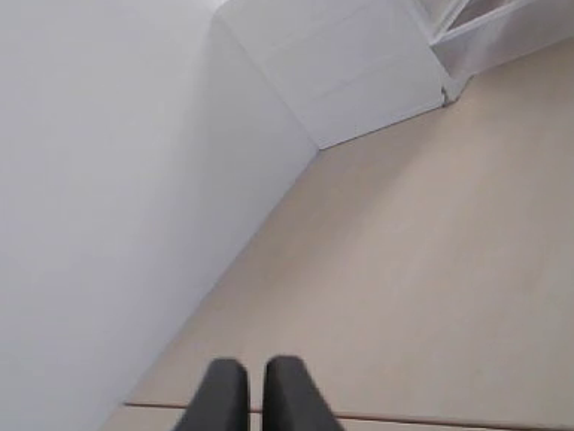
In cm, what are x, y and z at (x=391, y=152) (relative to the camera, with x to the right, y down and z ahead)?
(10.0, -6.0, 70.9)

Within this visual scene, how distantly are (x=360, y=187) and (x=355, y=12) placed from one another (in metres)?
0.161

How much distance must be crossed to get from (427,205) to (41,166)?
0.326 meters

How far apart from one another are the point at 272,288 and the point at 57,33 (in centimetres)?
29.5

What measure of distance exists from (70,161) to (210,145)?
0.512 ft

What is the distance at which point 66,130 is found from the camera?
64.4 centimetres

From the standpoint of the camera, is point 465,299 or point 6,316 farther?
point 6,316

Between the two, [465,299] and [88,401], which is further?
[88,401]

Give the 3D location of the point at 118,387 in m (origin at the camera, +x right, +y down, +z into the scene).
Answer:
(-0.152, 0.155, 0.658)

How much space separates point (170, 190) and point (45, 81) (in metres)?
0.154

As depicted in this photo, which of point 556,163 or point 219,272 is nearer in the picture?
point 556,163

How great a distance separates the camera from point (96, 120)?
2.179ft

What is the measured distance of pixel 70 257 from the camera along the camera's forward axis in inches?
25.11

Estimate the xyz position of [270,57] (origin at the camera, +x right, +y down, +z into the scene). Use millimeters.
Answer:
(-18, -168, 781)

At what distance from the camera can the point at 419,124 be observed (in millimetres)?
722

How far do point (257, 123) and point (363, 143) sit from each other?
0.116m

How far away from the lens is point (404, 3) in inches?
25.75

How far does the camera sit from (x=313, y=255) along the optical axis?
63.6 centimetres

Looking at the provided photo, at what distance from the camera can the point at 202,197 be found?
0.736 m

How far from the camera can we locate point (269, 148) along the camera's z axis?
802 mm

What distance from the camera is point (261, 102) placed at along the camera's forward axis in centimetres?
79.9
